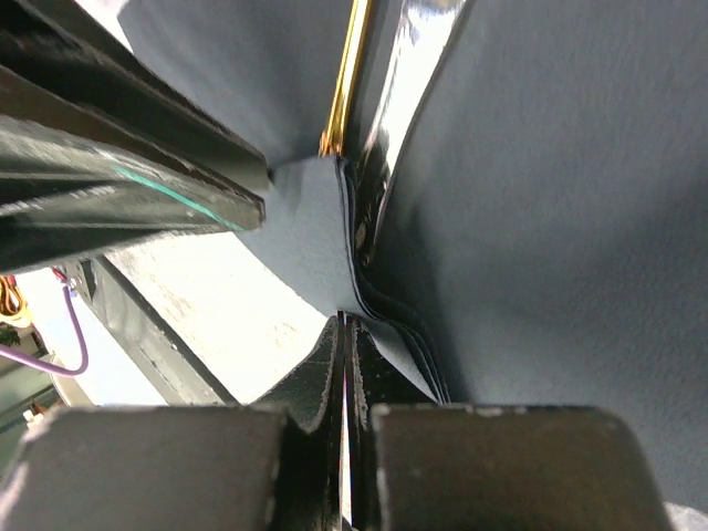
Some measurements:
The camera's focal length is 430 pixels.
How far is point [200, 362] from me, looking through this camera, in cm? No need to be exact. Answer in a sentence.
Point [200, 362] has a depth from the camera of 32 cm.
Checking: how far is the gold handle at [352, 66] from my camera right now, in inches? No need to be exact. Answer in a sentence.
In this image, the depth of the gold handle at [352, 66] is roughly 5 in.
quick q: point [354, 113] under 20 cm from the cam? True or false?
true
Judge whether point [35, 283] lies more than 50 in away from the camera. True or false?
false
